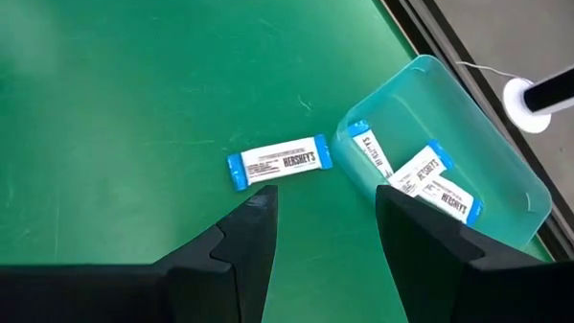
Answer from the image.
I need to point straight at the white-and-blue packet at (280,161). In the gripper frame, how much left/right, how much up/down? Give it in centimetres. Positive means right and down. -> [-3.4, 5.4]
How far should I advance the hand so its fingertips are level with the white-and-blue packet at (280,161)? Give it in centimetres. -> 16.7
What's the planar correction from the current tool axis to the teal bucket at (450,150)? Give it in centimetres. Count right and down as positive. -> [14.6, 6.4]
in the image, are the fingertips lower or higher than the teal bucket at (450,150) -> lower
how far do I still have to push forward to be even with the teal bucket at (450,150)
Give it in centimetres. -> 22.0
